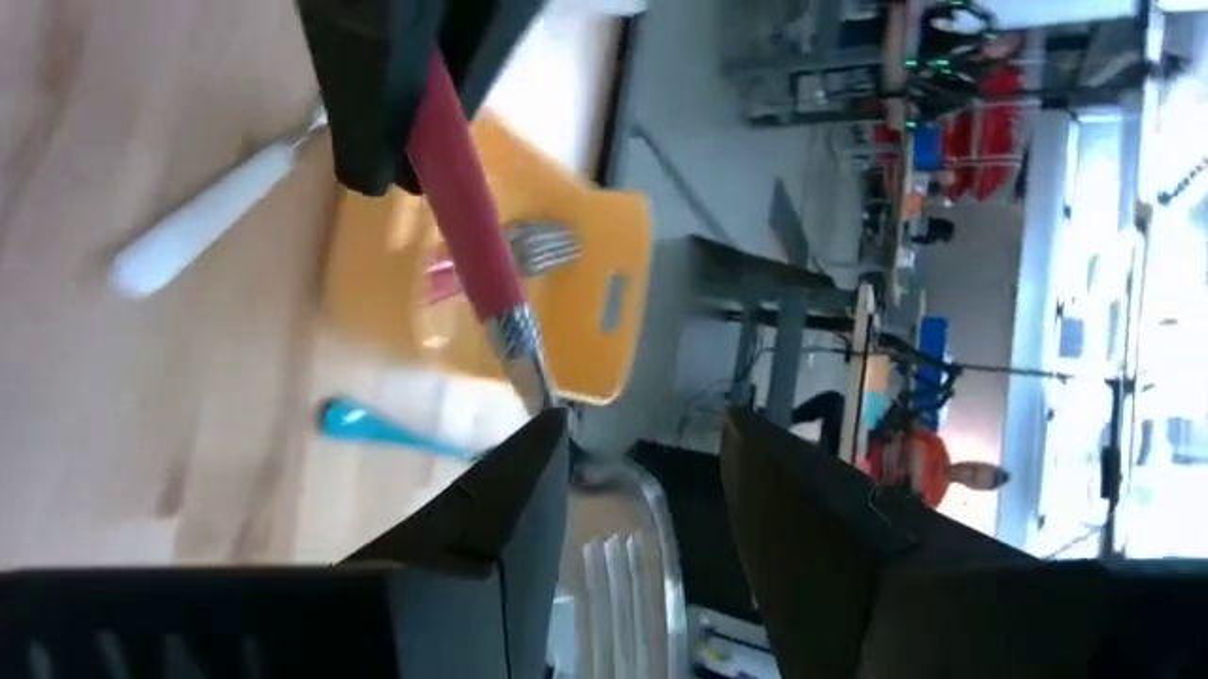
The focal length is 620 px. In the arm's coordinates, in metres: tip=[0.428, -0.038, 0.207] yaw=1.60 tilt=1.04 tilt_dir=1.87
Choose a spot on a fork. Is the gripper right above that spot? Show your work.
Fork: at (542, 244)
Where the gripper would land: (120, 347)
Gap right in the picture ≈ 0.241 m
Gap up in the picture ≈ 0.042 m
Picture right, in the arm's axes = (cos(yaw), sin(yaw)) = (cos(1.60), sin(1.60)) = (-0.029, 1.000)
Picture up, in the arm's axes = (-sin(yaw), cos(yaw)) = (-1.000, -0.029)
Move = gap right * picture right + gap up * picture up = 0.241 * (-0.029, 1.000) + 0.042 * (-1.000, -0.029) = (-0.049, 0.240) m
New position = tip + move = (0.428, -0.038) + (-0.049, 0.240) = (0.379, 0.202) m
Length of the move = sqrt((-0.049)^2 + 0.240^2) = 0.245 m
Lined up (within 0.02 m)? 0.245 >= 0.02, so no
